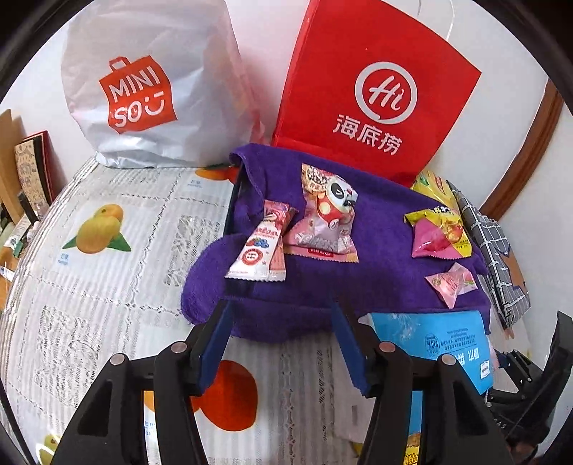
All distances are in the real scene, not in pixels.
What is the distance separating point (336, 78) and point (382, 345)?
254mm

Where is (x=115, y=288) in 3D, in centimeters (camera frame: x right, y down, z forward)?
(-13.7, 3.2, 14.0)

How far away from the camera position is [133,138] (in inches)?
7.40

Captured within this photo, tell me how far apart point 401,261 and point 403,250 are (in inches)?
0.82

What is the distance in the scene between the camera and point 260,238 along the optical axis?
16.5cm

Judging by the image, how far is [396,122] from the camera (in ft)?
0.712

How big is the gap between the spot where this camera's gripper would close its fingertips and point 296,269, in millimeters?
64

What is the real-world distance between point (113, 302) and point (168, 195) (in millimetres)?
129

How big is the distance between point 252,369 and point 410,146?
317 mm

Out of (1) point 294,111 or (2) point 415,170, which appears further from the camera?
(2) point 415,170

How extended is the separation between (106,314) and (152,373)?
10.7 centimetres

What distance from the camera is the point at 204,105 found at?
0.583 feet

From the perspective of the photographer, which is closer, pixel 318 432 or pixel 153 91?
pixel 318 432

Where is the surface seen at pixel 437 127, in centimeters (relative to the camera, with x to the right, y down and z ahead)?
(21.1, -16.5, 20.9)

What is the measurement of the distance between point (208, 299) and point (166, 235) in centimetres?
9.1

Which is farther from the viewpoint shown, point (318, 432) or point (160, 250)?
point (160, 250)

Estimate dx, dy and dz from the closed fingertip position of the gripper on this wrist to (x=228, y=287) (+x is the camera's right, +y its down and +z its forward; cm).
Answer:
(-3.4, -1.1, 0.4)

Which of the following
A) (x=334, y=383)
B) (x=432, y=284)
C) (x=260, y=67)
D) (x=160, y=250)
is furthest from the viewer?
(x=260, y=67)

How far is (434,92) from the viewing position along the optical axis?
6.73 inches

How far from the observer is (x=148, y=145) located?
0.201 m

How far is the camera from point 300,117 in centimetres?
22.9

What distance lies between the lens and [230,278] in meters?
0.139

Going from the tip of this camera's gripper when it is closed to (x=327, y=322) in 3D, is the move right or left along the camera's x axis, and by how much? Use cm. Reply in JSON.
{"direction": "right", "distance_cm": 3.0}

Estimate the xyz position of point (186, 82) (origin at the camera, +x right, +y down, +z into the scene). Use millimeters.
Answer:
(-91, -157, 149)

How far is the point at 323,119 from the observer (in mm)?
230

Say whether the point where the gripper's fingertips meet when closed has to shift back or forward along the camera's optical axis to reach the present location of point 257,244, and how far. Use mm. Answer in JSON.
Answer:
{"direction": "forward", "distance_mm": 29}

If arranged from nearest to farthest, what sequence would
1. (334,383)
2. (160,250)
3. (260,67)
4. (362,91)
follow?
1. (334,383)
2. (160,250)
3. (362,91)
4. (260,67)
